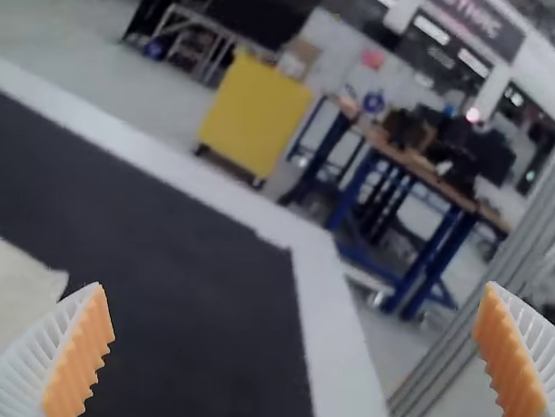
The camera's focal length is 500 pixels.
Prompt: How far does the spot at x=56, y=160 lie from the point of view of this shot? Roughly is fine. Answer in a sentence.
Response: The range from the camera to the spot at x=56, y=160 is 731 mm.

Prompt: Which is farther out, the spot at x=200, y=292 or the spot at x=289, y=219? Answer in a sentence.
Response: Between the spot at x=200, y=292 and the spot at x=289, y=219, the one lying at greater depth is the spot at x=289, y=219.

Prompt: depth check: the spot at x=194, y=357 beyond the spot at x=344, y=256? Yes or no?
Response: no

Prompt: What's the range from the camera to the spot at x=466, y=175? Roughly is fine. Answer in a sentence.
Response: From the lens, the spot at x=466, y=175 is about 3368 mm away.

Prompt: Where along the depth axis is the spot at x=470, y=77, counting from the camera? Roughly is fine. Answer in a sentence.
Response: The z-distance from the camera to the spot at x=470, y=77 is 6276 mm.

Prompt: Can you estimate how far the spot at x=344, y=256 is from the spot at x=470, y=77? Roughly is fine. Answer in a sentence.
Response: The direct distance between the spot at x=470, y=77 and the spot at x=344, y=256 works out to 4138 mm.

